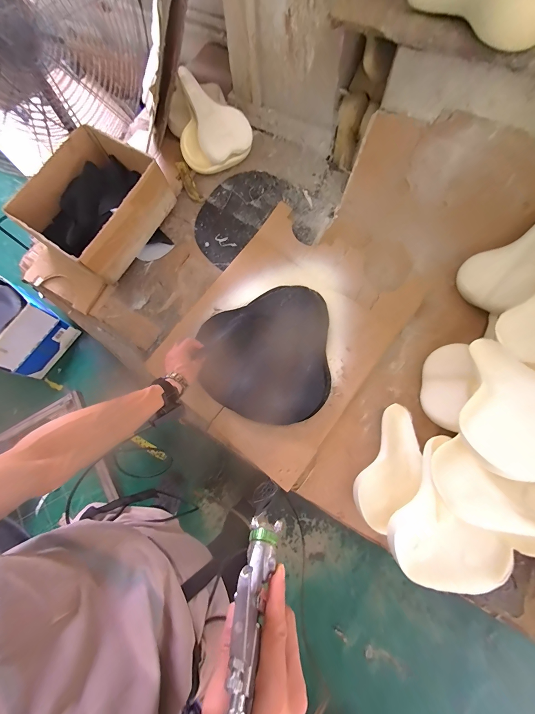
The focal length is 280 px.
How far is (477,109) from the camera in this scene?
0.577 m

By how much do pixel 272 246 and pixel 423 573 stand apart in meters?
0.813

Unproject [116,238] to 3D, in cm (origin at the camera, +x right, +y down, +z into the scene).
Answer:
(-38.2, -29.8, 71.6)

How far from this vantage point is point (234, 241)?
833 mm

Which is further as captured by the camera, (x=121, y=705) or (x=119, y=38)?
(x=119, y=38)

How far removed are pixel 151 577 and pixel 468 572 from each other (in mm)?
524

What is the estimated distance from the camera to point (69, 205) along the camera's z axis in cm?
81.6

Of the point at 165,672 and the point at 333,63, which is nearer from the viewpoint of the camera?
the point at 165,672

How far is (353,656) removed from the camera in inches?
45.71

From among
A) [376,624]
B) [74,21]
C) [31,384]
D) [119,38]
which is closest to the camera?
[74,21]

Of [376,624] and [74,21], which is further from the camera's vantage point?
[376,624]

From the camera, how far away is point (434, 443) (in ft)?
1.833

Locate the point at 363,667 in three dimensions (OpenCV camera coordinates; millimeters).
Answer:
(390, 1254, 1145)

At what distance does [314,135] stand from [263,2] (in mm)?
299

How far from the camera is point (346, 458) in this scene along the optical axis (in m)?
0.650

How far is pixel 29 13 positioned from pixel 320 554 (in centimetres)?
200.4

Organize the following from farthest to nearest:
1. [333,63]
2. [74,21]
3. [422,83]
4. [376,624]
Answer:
1. [376,624]
2. [74,21]
3. [333,63]
4. [422,83]

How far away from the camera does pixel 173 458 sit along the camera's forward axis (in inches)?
55.96

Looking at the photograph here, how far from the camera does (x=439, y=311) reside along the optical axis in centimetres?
74.2

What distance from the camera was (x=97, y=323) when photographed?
0.807 meters

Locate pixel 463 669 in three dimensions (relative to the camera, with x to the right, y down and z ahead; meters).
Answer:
(0.795, 1.268, 1.149)

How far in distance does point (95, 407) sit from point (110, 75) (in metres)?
1.200

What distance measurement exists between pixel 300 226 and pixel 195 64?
84.9cm
